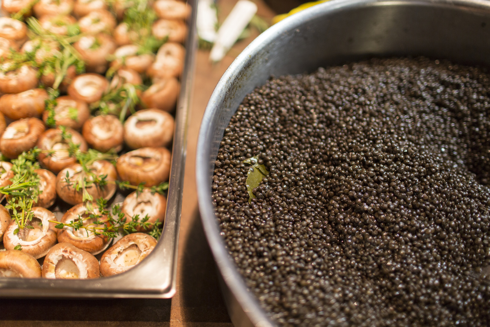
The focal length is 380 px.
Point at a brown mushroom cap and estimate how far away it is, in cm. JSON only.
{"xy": [81, 175], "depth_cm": 28.3}
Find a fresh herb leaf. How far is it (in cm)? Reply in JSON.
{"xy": [254, 175], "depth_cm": 27.0}
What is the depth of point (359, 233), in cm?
24.7
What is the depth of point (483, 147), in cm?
29.2
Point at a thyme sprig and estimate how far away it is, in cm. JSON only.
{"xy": [109, 221], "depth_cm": 27.0}
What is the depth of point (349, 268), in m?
0.24
